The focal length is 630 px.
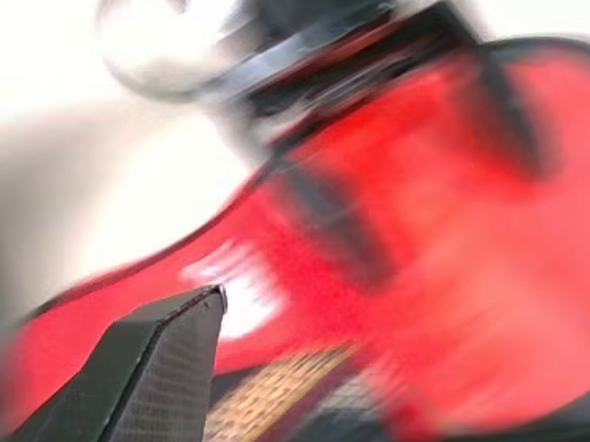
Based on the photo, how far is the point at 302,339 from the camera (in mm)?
212

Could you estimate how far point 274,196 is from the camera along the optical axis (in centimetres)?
23.8

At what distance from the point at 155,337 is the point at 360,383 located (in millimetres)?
135

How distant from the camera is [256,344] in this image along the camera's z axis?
8.45 inches

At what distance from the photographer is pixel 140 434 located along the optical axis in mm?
70

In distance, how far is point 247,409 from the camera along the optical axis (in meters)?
0.202

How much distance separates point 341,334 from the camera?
211 millimetres

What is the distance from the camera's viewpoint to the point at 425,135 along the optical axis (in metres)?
0.238

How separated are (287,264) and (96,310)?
76 millimetres

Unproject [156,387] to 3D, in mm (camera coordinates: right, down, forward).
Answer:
(-16, 20, 75)

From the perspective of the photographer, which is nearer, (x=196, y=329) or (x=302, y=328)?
(x=196, y=329)

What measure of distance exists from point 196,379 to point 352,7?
0.539ft

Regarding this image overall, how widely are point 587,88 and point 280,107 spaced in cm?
12.4

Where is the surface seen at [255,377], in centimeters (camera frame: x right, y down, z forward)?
(-1.3, 5.2, 20.7)

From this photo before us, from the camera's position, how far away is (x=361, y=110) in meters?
0.242

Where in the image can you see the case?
(560, 201)

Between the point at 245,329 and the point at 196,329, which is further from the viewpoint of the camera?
the point at 245,329
